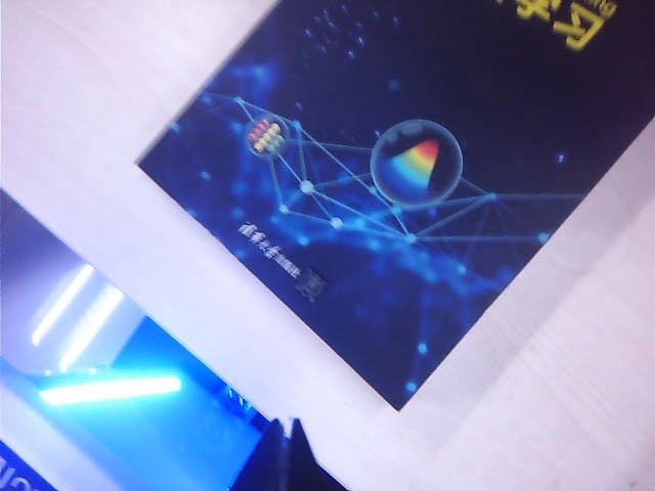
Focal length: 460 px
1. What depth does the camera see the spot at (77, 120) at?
I'd say 30.0cm.
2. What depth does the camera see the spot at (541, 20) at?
I'd say 25.2cm.
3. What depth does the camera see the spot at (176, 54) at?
I'd say 30.3cm.
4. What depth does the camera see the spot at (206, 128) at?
I'd say 27.2cm.
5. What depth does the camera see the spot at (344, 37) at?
I'd say 26.7cm.
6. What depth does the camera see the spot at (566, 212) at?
I'd say 24.0cm.
